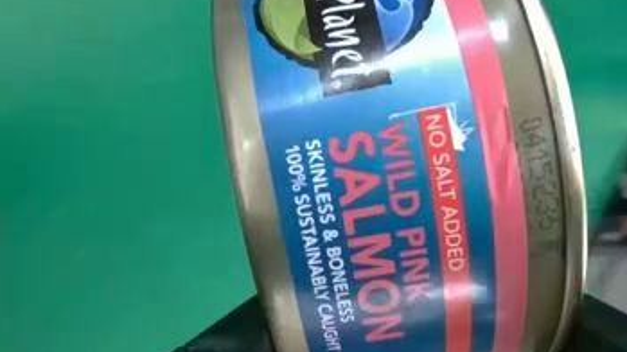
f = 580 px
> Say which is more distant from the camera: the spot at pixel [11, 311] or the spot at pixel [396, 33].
The spot at pixel [11, 311].
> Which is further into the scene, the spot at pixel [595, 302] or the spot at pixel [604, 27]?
The spot at pixel [604, 27].
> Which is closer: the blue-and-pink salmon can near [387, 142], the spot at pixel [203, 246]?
The blue-and-pink salmon can near [387, 142].
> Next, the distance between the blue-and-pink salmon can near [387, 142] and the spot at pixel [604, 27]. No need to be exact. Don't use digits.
Five hundred seventy-seven millimetres.
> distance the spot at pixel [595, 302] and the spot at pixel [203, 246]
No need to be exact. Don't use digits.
Two hundred nine millimetres.
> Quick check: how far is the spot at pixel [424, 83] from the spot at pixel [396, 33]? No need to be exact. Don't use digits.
Eight millimetres.
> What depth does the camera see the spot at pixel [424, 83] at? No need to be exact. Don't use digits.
Seventy-five millimetres.
